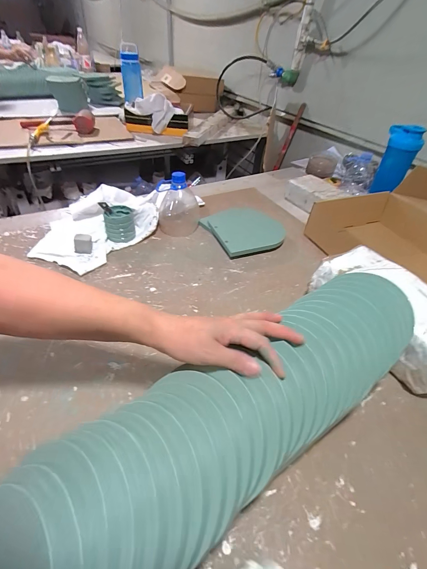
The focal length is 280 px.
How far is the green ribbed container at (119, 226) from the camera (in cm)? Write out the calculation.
Opposite edges: (119, 205), (119, 243)
True span ≈ 8.8 cm
Span in pixels = 243 - 205 = 38 px
Distance = focal length × true span / span in pixels = 280 × 8.8 / 38 = 64.8 cm
